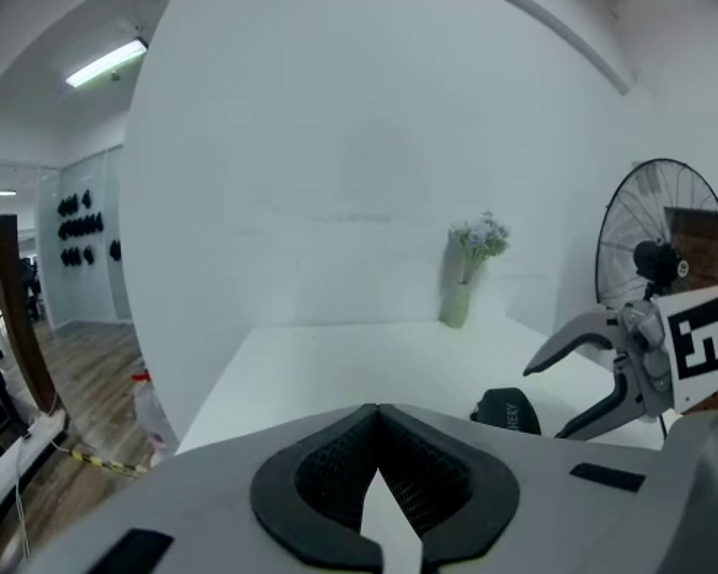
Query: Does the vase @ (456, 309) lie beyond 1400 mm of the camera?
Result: No
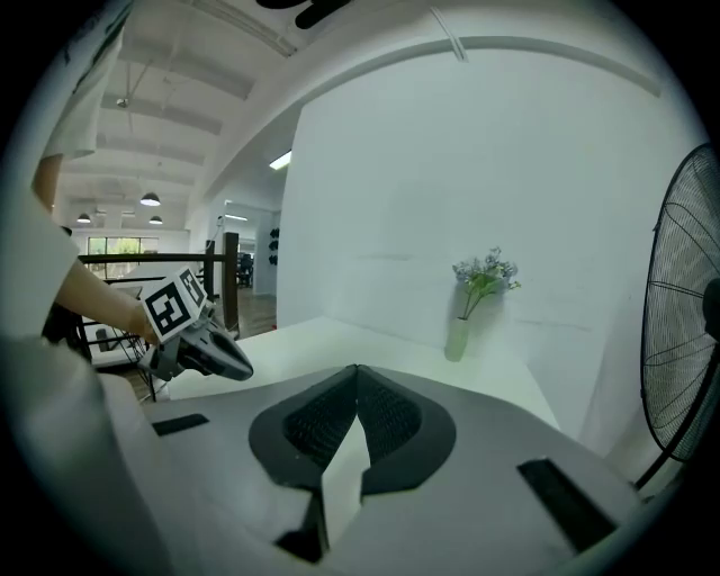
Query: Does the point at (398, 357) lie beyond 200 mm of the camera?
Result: Yes
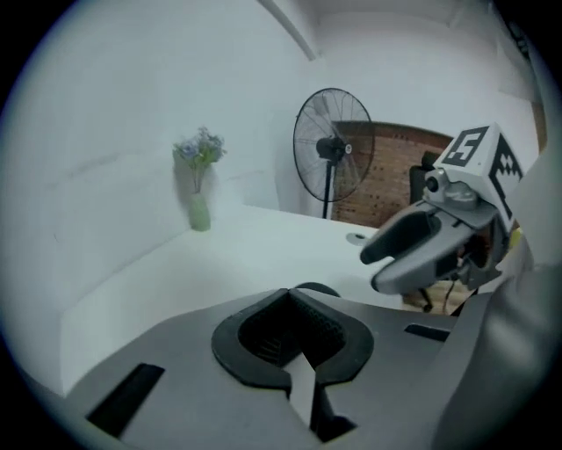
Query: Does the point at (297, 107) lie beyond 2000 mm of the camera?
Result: No
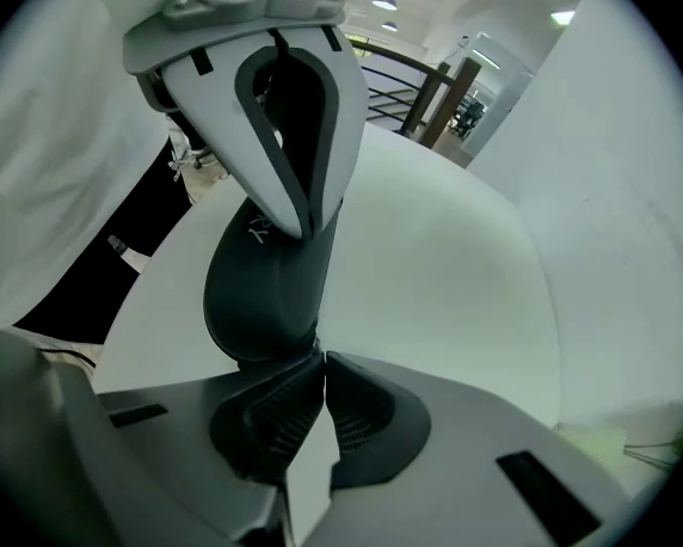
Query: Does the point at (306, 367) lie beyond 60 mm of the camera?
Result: Yes
